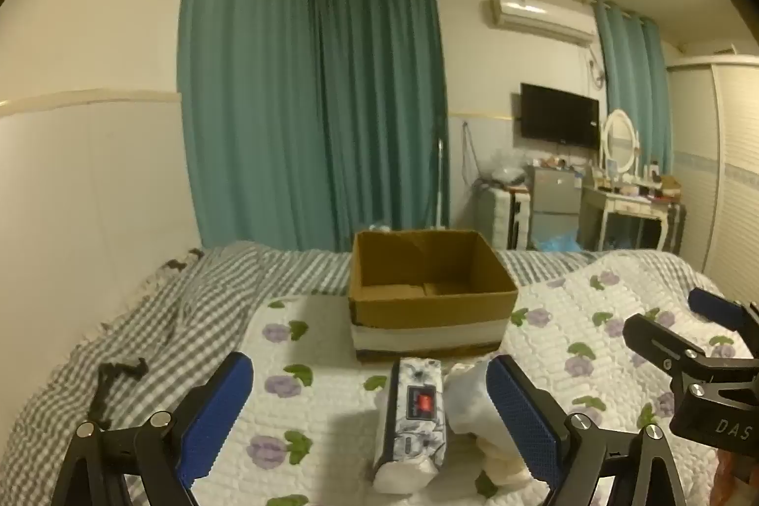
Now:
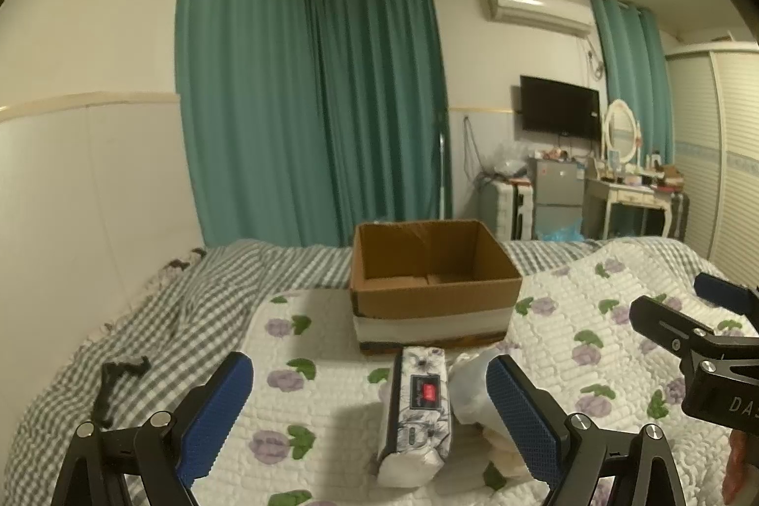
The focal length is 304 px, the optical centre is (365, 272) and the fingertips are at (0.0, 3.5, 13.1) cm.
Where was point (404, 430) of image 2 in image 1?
[400, 439]
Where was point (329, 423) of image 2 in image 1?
[326, 430]
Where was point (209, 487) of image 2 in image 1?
[207, 490]
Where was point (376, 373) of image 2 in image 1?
[372, 380]
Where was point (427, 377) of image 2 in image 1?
[423, 388]
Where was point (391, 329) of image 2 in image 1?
[388, 337]
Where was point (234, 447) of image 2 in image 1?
[232, 451]
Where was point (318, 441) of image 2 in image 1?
[315, 447]
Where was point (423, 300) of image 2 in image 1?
[419, 310]
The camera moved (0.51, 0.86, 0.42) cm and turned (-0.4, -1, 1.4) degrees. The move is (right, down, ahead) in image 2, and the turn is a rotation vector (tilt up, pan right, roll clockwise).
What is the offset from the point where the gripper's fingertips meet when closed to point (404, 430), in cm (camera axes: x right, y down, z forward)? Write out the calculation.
Same point in image 1: (400, 439)
Lens distortion: too large to triangulate
Estimated depth ≈ 20.2 cm
Right of the camera ≈ 2.9 cm
Down from the camera ≈ 11.6 cm
From the fingertips = (right, down, depth) − fingertips = (2.9, 11.6, 20.2) − (0.0, 3.5, 13.1) = (2.9, 8.1, 7.1) cm
If I closed now, would that point be between the fingertips? no
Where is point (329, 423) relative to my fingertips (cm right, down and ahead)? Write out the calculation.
Same point in image 1: (326, 430)
Lens distortion: too large to triangulate
Estimated depth ≈ 29.8 cm
Right of the camera ≈ -3.9 cm
Down from the camera ≈ 16.3 cm
From the fingertips = (right, down, depth) − fingertips = (-3.9, 16.3, 29.8) − (0.0, 3.5, 13.1) = (-3.9, 12.8, 16.7) cm
If I closed now, would that point be between the fingertips? no
